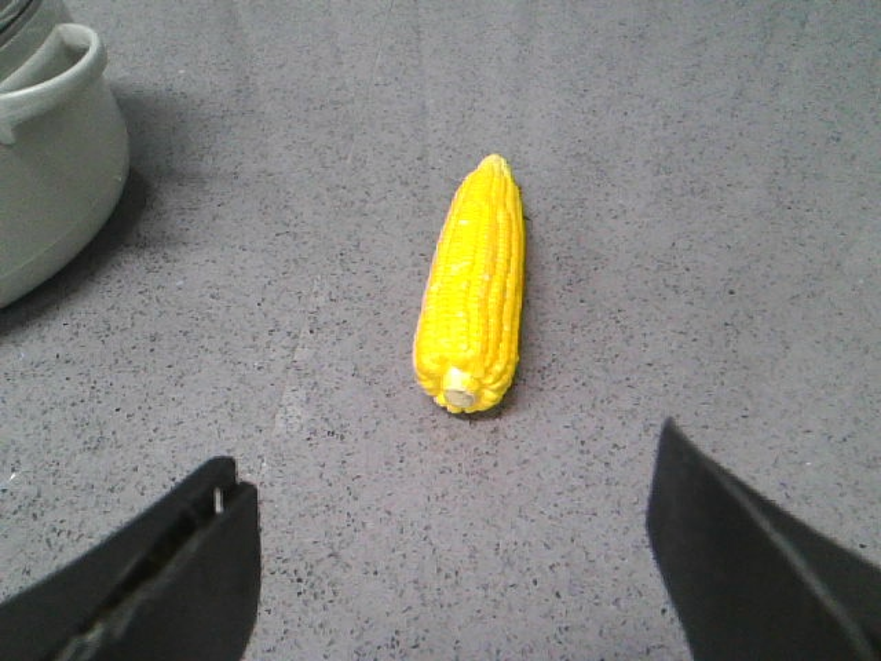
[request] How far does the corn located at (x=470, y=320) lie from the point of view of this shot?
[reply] Roughly 31.4 cm.
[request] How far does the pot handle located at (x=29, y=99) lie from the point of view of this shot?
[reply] Roughly 31.0 cm.
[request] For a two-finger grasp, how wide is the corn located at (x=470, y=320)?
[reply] Roughly 4.8 cm.
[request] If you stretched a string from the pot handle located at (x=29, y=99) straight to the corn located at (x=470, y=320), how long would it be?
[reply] Roughly 22.4 cm.
